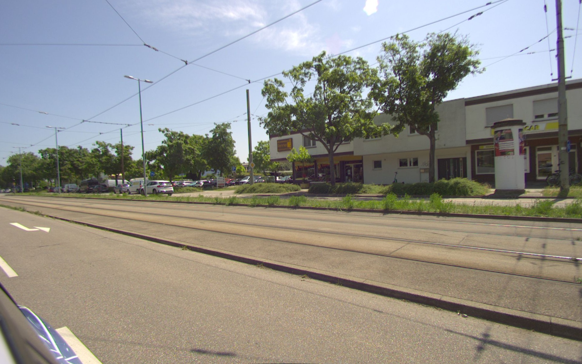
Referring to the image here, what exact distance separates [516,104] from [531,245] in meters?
21.7

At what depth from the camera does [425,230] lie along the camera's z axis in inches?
298

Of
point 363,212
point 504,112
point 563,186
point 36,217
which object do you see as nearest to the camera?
point 363,212

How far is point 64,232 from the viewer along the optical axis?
10.3 m

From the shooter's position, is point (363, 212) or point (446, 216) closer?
point (446, 216)

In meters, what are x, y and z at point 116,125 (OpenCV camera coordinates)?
(-11.88, -3.76, 21.11)

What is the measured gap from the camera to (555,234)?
6.57 metres

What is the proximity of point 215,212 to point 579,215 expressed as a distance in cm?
1276

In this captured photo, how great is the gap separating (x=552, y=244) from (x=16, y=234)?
14492mm

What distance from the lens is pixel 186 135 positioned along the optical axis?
44497mm

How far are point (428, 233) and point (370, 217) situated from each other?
9.82 feet

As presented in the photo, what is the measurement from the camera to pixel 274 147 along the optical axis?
1505 inches

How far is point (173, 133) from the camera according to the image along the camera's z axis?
146 ft

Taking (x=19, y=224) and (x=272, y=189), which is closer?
(x=19, y=224)

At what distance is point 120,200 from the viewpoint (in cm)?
2659

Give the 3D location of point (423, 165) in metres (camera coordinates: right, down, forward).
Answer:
(12.87, -1.40, 28.34)

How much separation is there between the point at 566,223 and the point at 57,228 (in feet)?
53.1

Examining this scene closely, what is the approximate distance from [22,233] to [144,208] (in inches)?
321

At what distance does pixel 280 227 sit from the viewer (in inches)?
356

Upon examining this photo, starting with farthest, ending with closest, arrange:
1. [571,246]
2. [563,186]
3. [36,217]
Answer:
[563,186], [36,217], [571,246]

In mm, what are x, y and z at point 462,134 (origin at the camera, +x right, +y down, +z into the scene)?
(14206, -3639, 24464)

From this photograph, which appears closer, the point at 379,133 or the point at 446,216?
the point at 446,216

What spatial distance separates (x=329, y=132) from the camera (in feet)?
78.7
